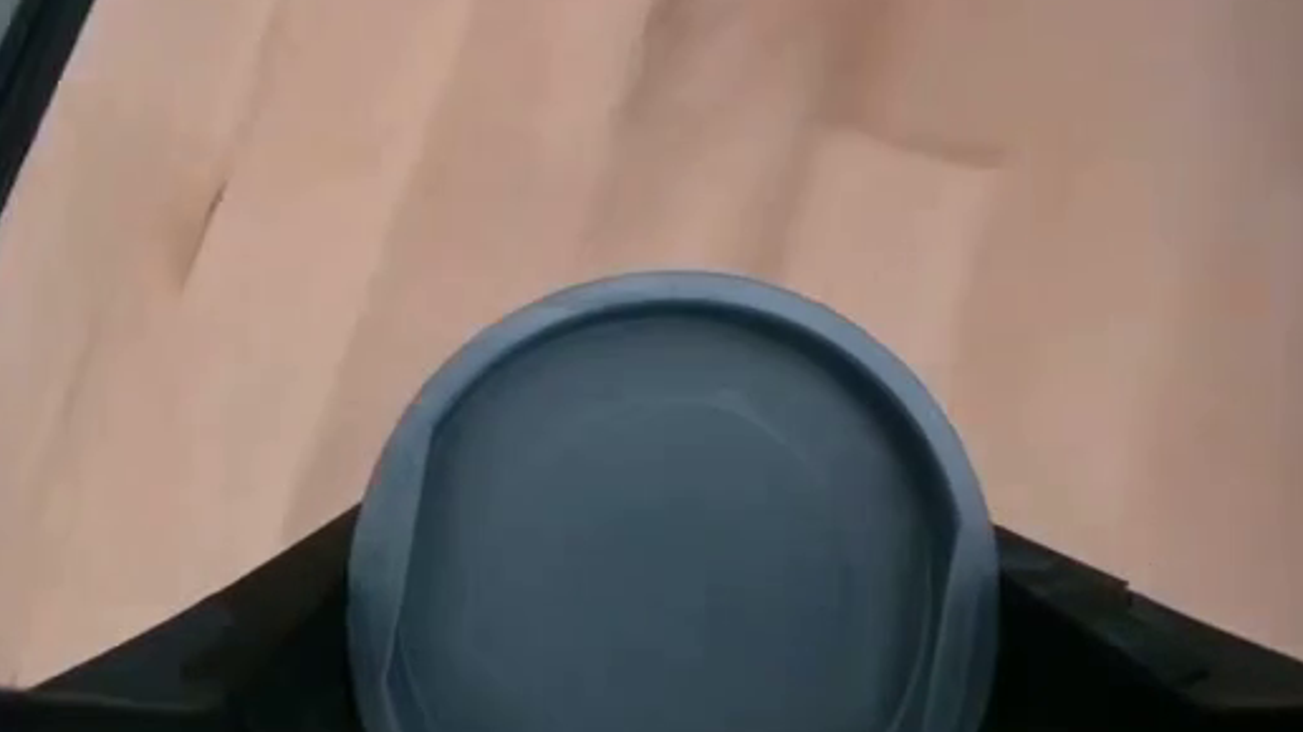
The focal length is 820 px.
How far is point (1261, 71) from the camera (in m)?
0.20
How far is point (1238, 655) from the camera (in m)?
0.06
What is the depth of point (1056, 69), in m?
0.20
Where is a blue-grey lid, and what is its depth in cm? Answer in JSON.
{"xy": [675, 614], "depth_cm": 8.3}
